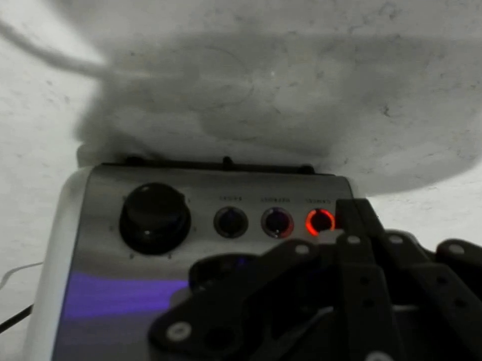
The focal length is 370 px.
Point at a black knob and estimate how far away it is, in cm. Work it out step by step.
Position in the image: (154, 218)
Edge pixels: (119, 218), (191, 218)
Size in the image = 191 − 119 = 72 px
True size ≈ 3.0 cm
Distance = focal length × true size ÷ size in the image = 370 × 3.0 ÷ 72 = 15.4 cm
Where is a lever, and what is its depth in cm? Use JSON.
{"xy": [219, 268], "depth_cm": 15.6}
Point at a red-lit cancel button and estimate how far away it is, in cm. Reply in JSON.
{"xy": [320, 221], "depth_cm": 19.1}
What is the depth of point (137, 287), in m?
0.154
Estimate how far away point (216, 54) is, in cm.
15.1
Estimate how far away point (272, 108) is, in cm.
18.4
